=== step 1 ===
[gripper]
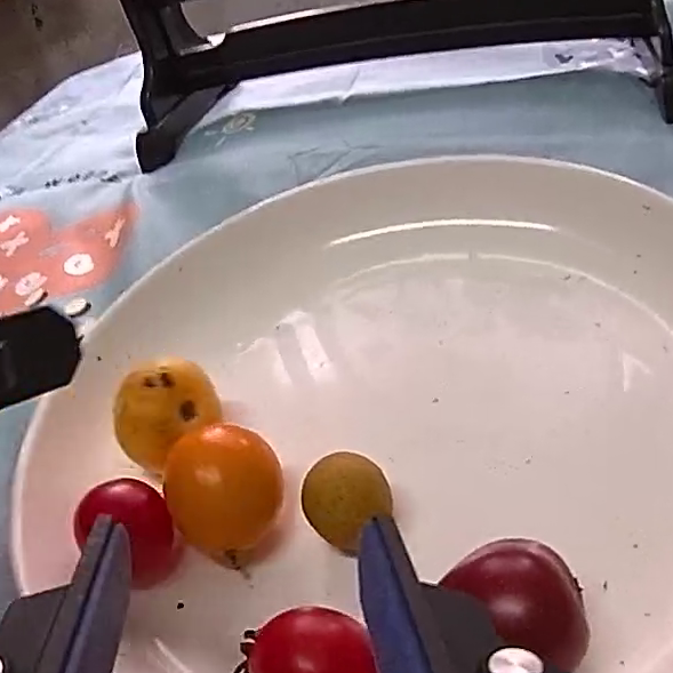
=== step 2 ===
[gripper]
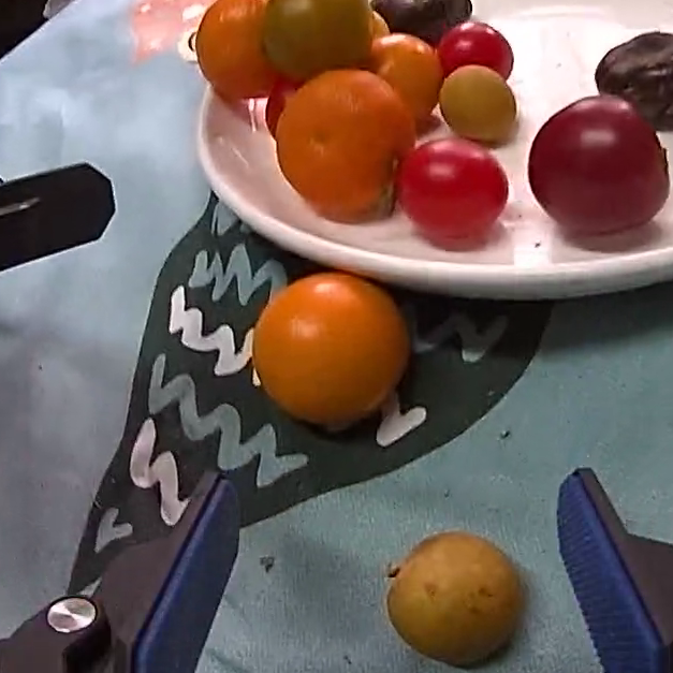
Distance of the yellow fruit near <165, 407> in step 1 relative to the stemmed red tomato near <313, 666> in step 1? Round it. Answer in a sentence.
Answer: The yellow fruit near <165, 407> in step 1 lies at a distance from the stemmed red tomato near <313, 666> in step 1 of about 4 inches.
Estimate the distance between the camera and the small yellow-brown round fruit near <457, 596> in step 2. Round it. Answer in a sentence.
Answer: The small yellow-brown round fruit near <457, 596> in step 2 sits 4 inches from the camera.
